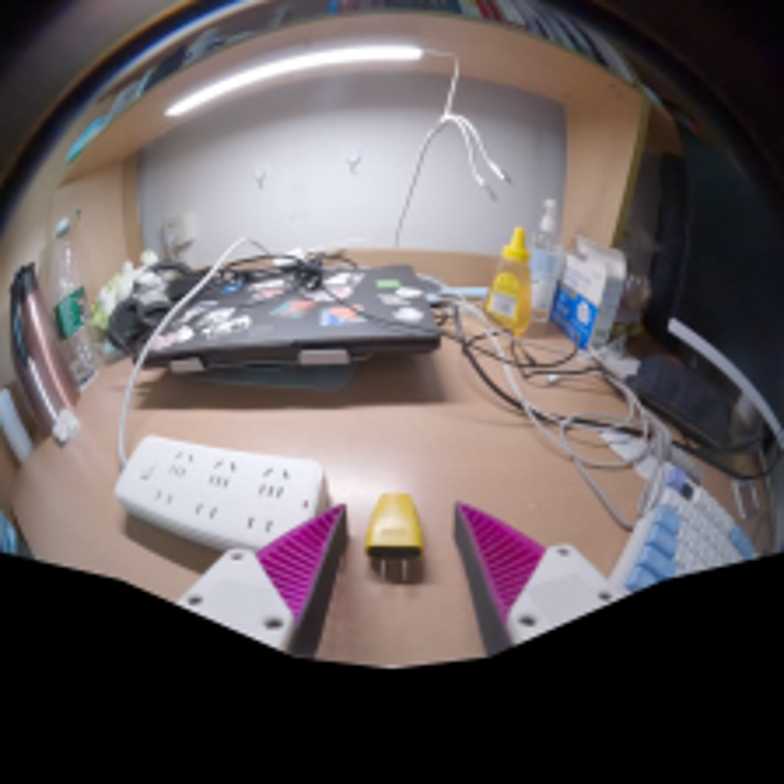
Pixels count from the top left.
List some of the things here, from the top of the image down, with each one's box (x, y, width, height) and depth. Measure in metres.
- white cable: [396, 49, 115, 199]; 0.472 m
- clear plastic bottle: [528, 200, 36, 122]; 0.384 m
- yellow glue bottle: [483, 228, 49, 108]; 0.375 m
- blue and white box: [550, 238, 76, 112]; 0.335 m
- black laptop with stickers: [147, 266, 294, 105]; 0.306 m
- white power strip: [116, 438, 210, 112]; 0.165 m
- yellow power plug: [364, 494, 60, 87]; 0.157 m
- white power strip: [178, 550, 116, 101]; 0.071 m

